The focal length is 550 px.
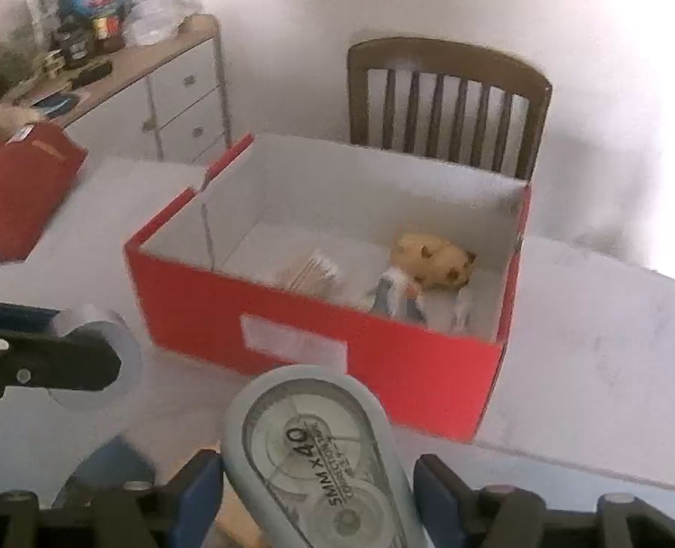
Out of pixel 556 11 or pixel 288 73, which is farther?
pixel 288 73

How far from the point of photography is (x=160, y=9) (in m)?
1.137

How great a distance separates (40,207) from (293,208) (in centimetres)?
32.7

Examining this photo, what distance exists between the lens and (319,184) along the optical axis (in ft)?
1.771

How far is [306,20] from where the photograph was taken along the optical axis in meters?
1.173

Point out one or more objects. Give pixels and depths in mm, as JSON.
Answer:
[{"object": "open red box", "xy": [319, 341], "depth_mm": 365}, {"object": "small bear toy", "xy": [429, 268], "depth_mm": 482}, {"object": "cluttered sideboard", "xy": [179, 91], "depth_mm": 1137}, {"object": "pale blue correction tape dispenser", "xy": [326, 488], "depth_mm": 130}, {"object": "wooden chair", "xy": [447, 98], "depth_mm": 1178}, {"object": "grey roll", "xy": [130, 358], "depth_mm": 184}]

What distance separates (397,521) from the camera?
12.4 cm

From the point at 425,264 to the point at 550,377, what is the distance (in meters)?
0.147

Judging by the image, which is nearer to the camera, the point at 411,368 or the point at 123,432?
the point at 411,368

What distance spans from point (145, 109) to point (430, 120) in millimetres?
624

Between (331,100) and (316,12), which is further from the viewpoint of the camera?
(331,100)

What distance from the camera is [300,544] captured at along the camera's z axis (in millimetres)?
121

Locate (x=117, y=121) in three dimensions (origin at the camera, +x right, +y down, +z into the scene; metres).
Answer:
(-0.411, -0.299, 0.955)

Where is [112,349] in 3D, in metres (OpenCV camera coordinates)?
(-0.078, 0.025, 0.179)

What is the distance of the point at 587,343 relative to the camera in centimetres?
45.7

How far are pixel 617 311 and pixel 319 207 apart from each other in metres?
0.317

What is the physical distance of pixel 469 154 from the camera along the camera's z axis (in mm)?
1220

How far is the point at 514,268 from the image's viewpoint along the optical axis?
37.0 centimetres
